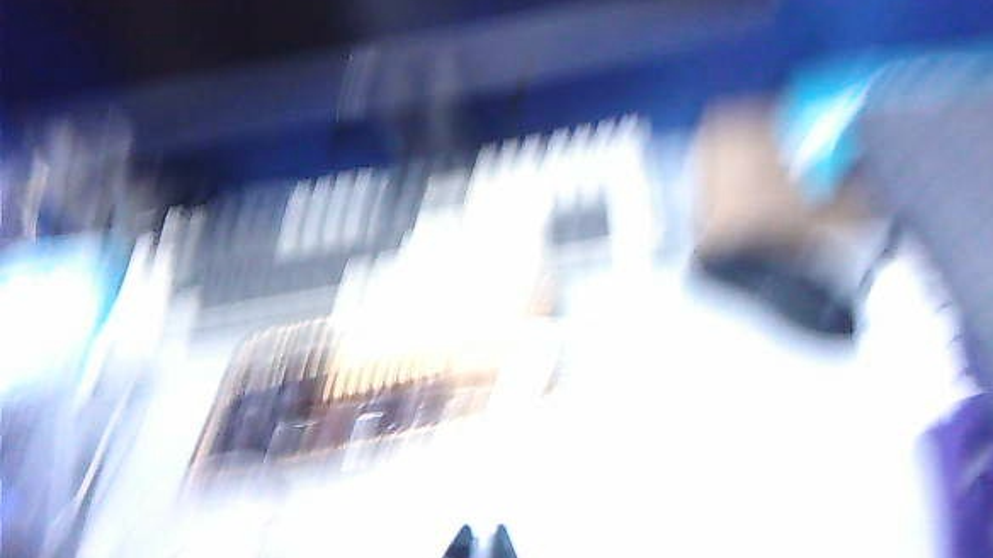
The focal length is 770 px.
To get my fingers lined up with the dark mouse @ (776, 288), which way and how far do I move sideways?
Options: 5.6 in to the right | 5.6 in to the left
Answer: 5.6 in to the right
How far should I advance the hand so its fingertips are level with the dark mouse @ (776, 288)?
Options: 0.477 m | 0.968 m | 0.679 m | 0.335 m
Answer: 0.335 m
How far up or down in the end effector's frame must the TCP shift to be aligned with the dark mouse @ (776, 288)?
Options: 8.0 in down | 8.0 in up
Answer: 8.0 in down
